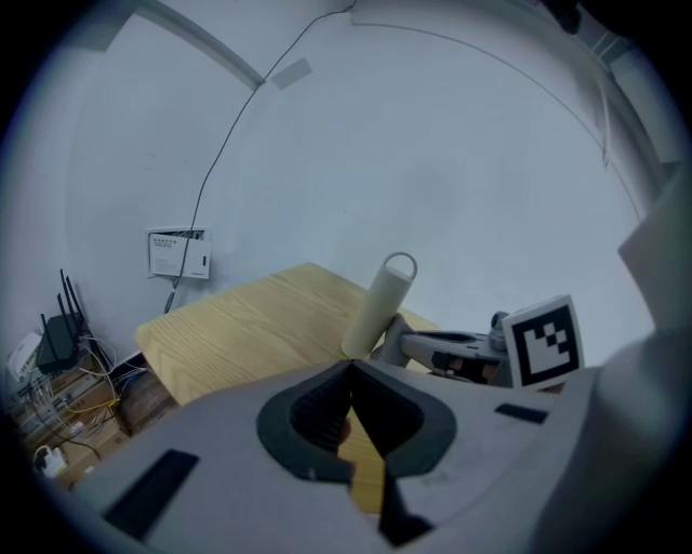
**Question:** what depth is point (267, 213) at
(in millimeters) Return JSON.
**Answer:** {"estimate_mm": 694}

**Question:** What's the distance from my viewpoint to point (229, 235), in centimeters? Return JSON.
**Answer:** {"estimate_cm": 78.1}

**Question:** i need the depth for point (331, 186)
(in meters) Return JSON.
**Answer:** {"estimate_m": 0.594}

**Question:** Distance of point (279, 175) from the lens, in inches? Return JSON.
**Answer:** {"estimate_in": 24.9}

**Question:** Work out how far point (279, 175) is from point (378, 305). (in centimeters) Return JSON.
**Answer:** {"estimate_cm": 71.8}

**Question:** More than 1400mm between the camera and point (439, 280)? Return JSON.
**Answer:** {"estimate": false}

